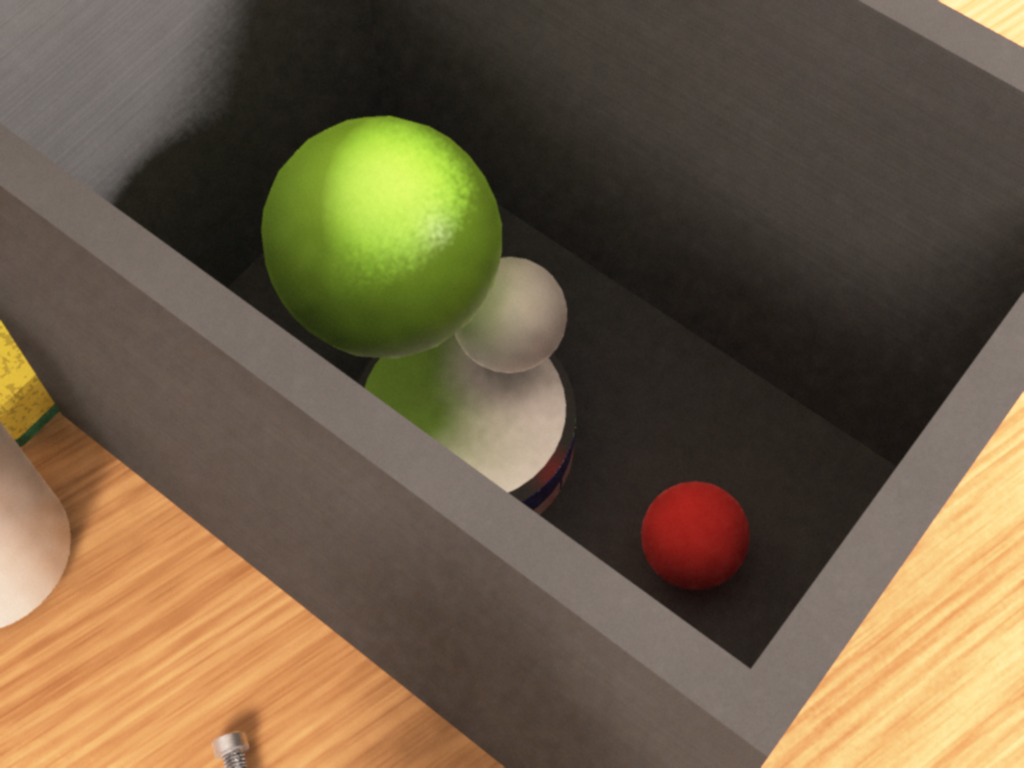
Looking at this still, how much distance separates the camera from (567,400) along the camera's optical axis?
0.542 metres

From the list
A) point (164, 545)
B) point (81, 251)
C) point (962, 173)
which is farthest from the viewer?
point (164, 545)

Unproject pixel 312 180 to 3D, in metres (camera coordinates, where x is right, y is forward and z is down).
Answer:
(-0.064, 0.463, -0.066)

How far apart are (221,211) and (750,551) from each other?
24.5cm

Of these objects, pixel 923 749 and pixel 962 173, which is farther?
pixel 923 749

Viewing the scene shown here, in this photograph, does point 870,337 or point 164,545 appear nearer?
point 870,337

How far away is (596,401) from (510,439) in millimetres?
59

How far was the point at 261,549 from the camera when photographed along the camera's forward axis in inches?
20.14

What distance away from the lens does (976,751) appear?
1.704ft

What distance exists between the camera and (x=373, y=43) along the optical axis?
1.928ft

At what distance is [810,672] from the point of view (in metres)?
0.309

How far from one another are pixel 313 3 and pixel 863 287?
226 mm

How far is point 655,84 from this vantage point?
48.3 centimetres

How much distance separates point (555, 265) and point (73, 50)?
233 mm

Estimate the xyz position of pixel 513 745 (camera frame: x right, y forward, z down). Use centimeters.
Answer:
(0.1, 47.6, 11.9)

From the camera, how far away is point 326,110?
23.13 inches

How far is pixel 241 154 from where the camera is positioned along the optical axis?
0.554 m
